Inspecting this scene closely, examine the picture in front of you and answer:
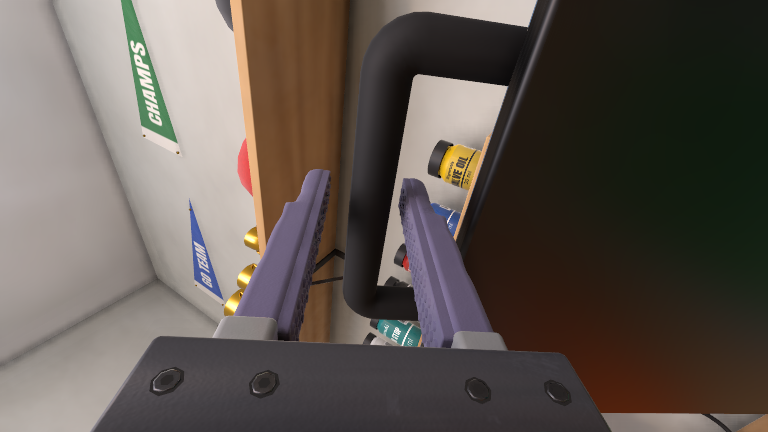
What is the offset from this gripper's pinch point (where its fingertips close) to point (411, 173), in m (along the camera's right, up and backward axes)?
(0.058, 0.061, -0.399)

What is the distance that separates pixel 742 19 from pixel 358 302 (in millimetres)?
180

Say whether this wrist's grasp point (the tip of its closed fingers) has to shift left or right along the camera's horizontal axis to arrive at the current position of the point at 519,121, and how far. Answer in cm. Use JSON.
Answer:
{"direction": "right", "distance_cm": 5.5}

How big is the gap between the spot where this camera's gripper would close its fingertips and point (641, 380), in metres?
0.226

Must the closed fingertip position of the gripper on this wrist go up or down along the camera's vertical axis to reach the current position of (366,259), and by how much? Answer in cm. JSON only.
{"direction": "down", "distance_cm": 3.6}

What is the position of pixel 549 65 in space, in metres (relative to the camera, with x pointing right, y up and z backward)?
(0.050, 0.045, -0.096)

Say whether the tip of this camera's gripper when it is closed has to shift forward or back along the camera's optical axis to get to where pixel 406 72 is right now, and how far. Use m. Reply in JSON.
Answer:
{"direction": "back", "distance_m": 0.056}

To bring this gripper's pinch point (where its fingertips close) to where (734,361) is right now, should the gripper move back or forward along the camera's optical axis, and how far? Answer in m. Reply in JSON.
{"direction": "forward", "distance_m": 0.038}

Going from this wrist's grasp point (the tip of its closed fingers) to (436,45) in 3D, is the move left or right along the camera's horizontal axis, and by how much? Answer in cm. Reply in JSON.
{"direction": "right", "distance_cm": 2.7}

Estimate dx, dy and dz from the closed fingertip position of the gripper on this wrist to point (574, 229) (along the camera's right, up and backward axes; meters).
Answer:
(0.090, -0.020, 0.033)

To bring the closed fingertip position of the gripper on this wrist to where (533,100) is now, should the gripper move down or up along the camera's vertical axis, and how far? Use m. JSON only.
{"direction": "up", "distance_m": 0.023}

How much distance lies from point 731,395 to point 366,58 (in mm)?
344

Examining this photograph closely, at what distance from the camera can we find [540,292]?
0.156 m

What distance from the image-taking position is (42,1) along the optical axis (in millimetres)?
925

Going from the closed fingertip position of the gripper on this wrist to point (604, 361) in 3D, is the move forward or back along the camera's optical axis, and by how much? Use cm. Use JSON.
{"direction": "forward", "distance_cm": 3.0}

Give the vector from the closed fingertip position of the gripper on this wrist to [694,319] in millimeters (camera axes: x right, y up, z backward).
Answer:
(181, -72, -9)

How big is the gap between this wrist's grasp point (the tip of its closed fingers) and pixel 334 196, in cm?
51.3

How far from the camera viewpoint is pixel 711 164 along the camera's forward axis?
0.119 metres

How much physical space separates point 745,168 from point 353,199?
15.3cm

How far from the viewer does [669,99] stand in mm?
104
